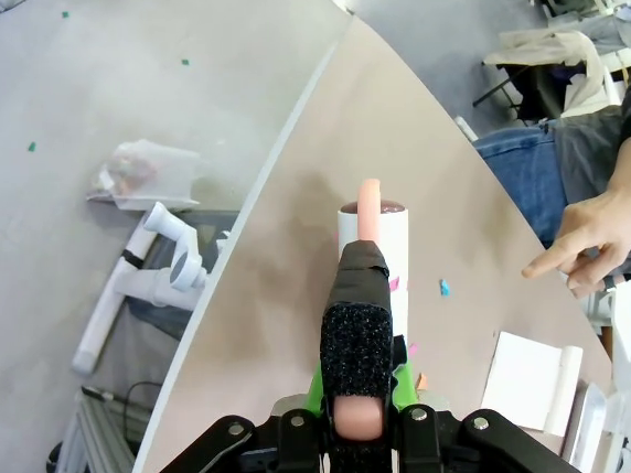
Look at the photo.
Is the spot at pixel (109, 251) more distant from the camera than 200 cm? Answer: No.
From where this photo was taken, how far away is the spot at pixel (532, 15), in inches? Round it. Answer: 133 in.
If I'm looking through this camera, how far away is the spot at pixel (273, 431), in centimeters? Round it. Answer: 10 cm.
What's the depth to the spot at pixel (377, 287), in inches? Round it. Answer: 4 in.
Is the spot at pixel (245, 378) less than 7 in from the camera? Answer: No.
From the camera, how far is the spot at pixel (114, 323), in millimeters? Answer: 916 mm.
